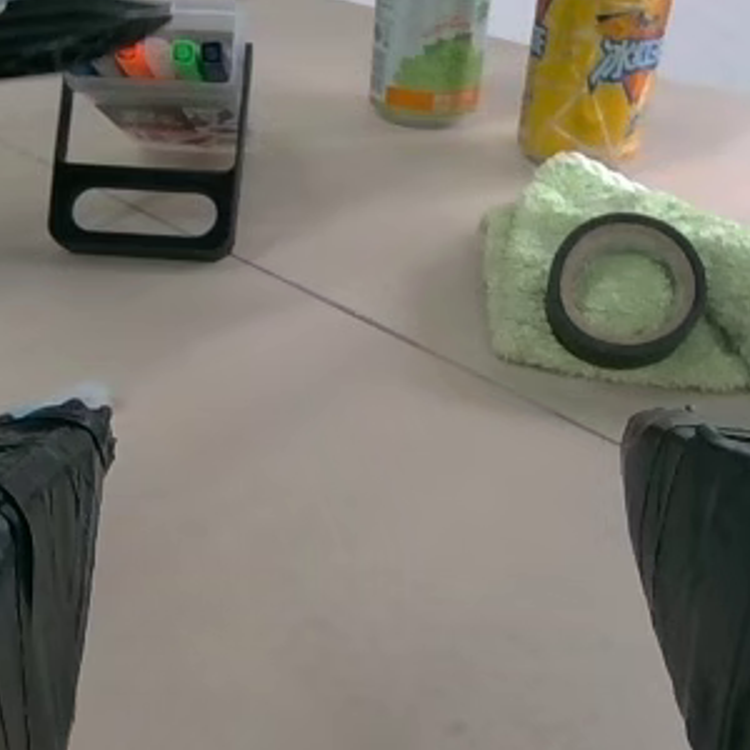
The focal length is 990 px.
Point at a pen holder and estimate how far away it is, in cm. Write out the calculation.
Position in the image: (188, 123)
Opposite edges: (141, 255), (154, 81)
Size in the image = sqrt((154 - 141)^2 + (255 - 81)^2) = 174 px
Physical size ≈ 6.9 cm
Depth = focal length * physical size / size in the image = 990 * 6.9 / 174 = 39.3 cm
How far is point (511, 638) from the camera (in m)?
0.237
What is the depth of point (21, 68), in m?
0.338
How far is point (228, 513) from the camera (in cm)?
27.3
